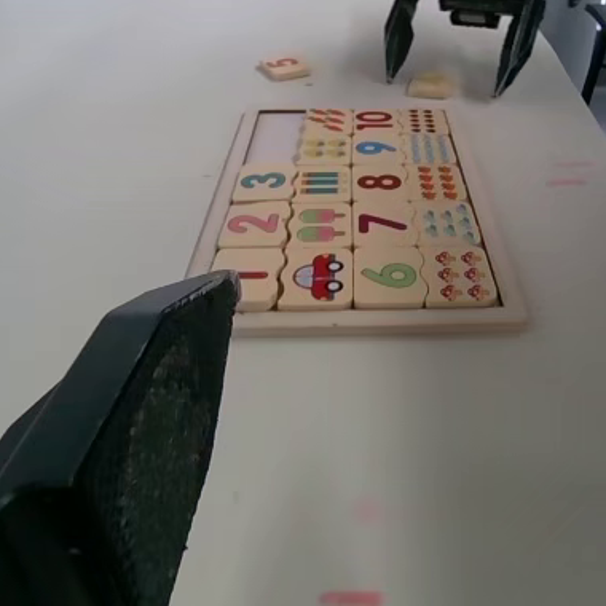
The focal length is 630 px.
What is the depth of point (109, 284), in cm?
24.5
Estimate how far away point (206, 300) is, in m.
0.090
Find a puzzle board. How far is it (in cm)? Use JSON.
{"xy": [351, 222], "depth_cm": 28.1}
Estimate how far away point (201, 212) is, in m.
0.288
